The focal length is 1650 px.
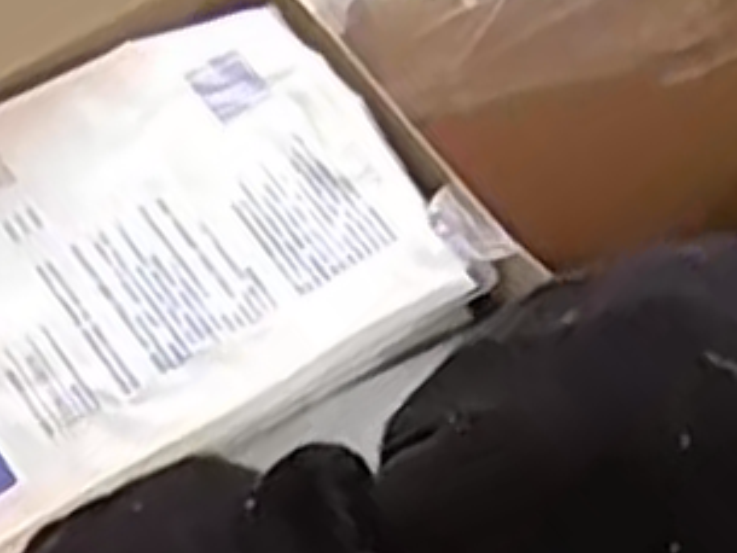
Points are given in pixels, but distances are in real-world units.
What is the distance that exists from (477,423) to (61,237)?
0.217 m

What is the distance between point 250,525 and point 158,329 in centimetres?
17.6

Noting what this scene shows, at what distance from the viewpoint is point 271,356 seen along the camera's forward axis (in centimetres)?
44.8

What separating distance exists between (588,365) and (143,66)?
26.1 cm

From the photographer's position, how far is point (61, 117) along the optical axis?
1.595 feet

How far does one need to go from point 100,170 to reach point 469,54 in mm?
187

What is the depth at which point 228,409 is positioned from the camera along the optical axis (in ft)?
1.446

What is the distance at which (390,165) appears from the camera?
47.8cm

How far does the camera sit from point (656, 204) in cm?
77.3

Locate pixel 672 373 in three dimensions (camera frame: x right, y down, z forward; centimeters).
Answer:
(5.0, 1.6, 26.6)

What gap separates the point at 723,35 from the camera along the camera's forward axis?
0.643 meters

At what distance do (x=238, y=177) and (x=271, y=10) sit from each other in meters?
0.063

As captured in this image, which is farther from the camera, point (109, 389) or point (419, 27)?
point (419, 27)

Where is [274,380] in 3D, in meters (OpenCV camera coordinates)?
(-0.025, 0.028, 0.446)

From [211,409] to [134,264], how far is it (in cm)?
4.8

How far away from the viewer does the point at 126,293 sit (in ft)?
1.494

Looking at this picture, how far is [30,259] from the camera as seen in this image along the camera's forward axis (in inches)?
18.21

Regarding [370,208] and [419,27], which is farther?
[419,27]

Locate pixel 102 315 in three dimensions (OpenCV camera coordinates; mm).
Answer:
(-70, 10, 452)

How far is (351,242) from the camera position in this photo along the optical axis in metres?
0.464
